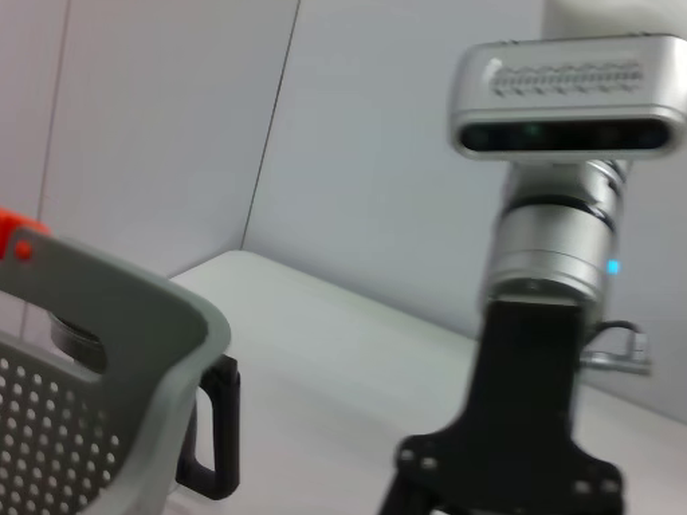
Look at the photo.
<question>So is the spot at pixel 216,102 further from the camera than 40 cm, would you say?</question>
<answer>Yes</answer>
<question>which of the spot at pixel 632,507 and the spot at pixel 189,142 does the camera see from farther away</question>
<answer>The spot at pixel 189,142</answer>
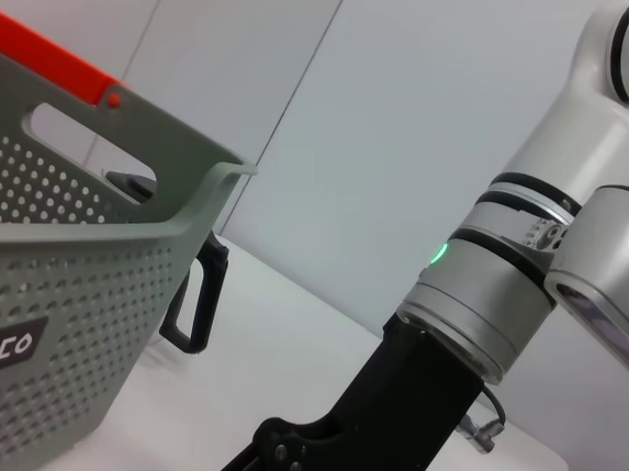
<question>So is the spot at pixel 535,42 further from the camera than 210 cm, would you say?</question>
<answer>No</answer>
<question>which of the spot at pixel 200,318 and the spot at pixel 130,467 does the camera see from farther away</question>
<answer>The spot at pixel 200,318</answer>
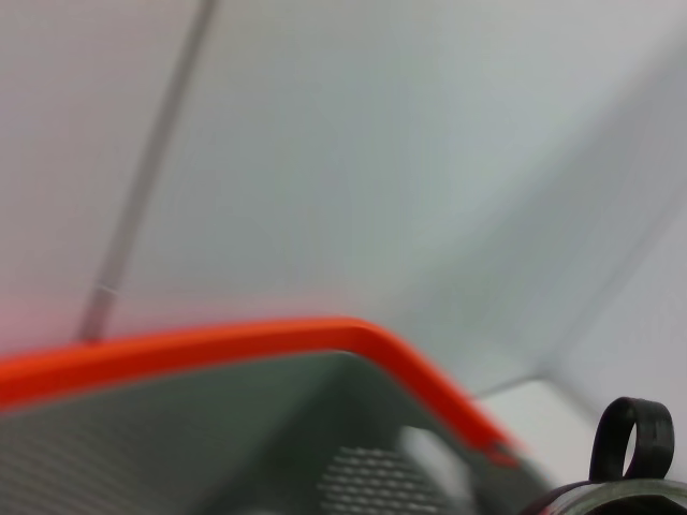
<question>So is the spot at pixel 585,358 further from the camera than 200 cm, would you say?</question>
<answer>No</answer>
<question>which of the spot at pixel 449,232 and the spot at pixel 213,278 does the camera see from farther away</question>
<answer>The spot at pixel 449,232</answer>
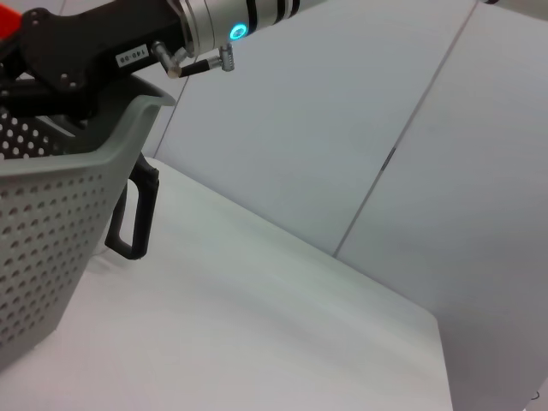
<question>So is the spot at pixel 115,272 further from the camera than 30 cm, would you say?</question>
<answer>Yes</answer>
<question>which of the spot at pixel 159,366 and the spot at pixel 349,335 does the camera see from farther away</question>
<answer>The spot at pixel 349,335</answer>
